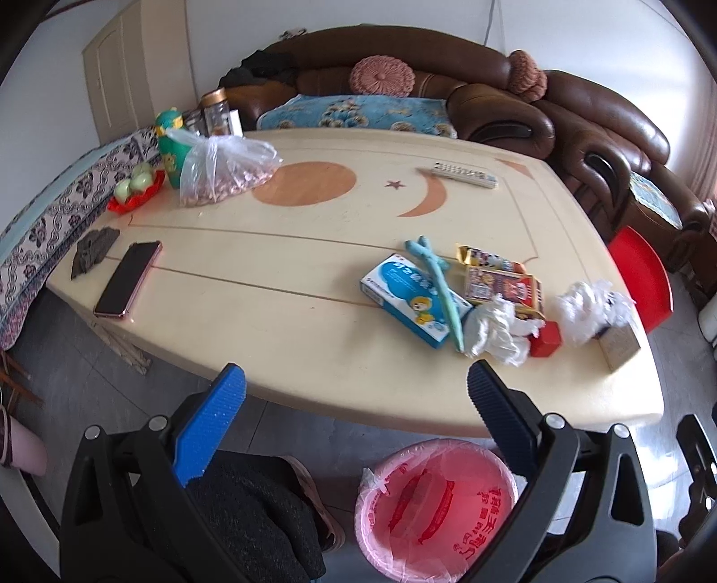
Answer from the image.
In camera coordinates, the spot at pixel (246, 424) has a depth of 0.64 m.
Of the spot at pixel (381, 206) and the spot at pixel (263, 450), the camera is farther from the spot at pixel (263, 450).
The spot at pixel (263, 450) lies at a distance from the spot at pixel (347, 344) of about 0.53 m.
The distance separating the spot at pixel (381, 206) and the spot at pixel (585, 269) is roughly 0.37 m.
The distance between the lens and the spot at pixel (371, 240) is 0.38 m.
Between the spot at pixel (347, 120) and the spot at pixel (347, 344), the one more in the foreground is the spot at pixel (347, 344).
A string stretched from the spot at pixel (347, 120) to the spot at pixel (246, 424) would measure 1.23 m.
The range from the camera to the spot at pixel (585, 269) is 0.35 m.
